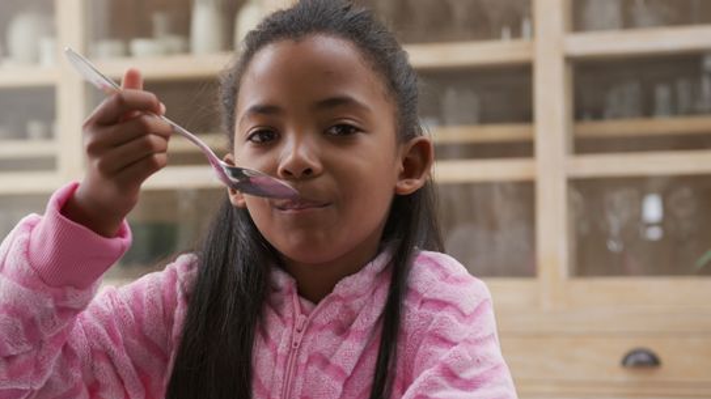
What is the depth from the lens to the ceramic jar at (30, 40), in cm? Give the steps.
Edge pixels: (29, 10), (29, 63)
Physical size across the line of sight ≈ 12.4 cm
Size in pixels = 63 - 10 = 53 px
Focal length ≈ 1130 px
Depth = focal length · physical size / size in pixels = 1130 · 12.4 / 53 = 264.4 cm
